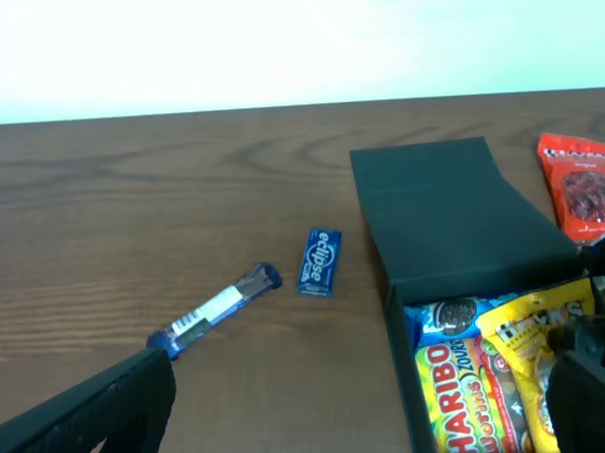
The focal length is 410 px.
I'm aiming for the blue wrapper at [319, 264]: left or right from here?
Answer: Left.
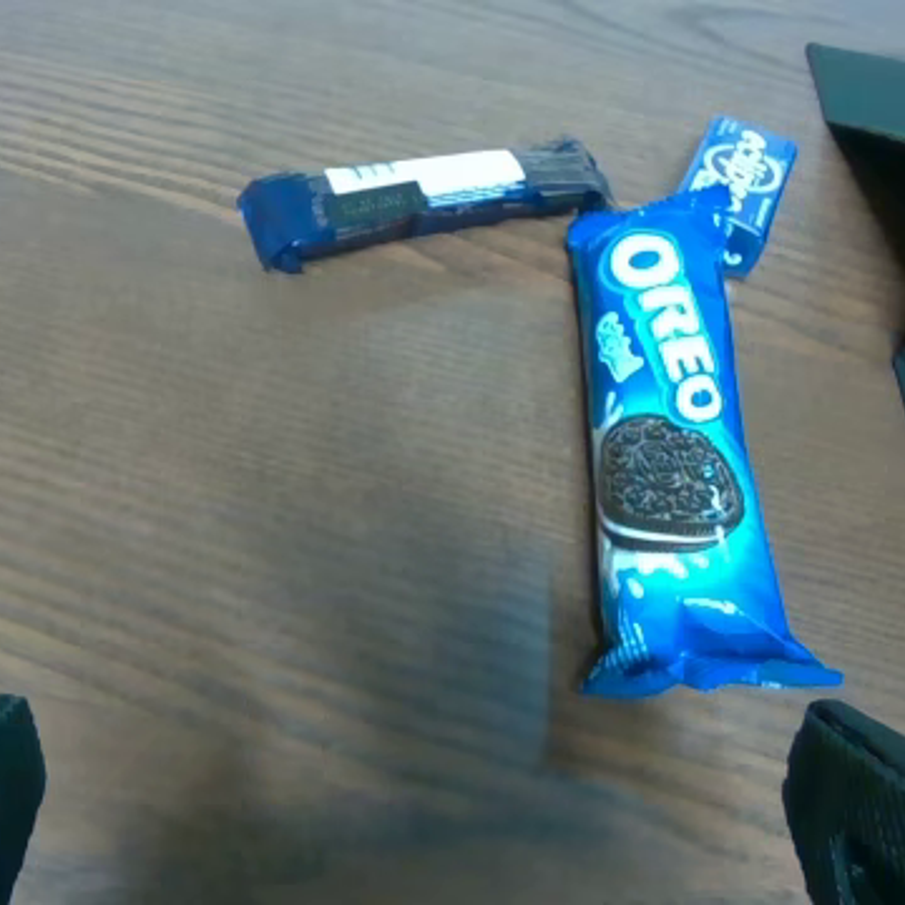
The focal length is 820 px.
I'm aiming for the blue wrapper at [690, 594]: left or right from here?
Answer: Right.
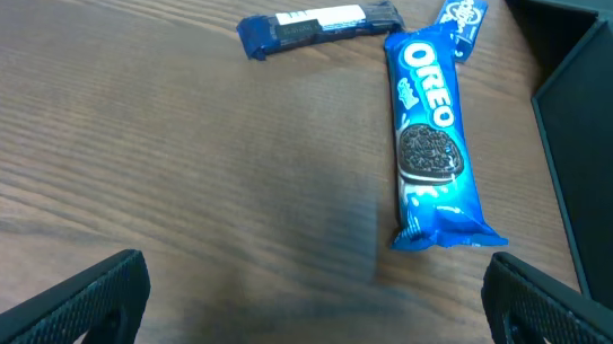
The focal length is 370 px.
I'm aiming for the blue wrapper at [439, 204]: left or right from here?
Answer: Right.
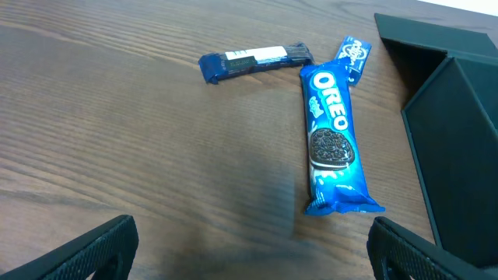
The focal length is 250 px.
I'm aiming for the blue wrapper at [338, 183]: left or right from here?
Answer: Right.
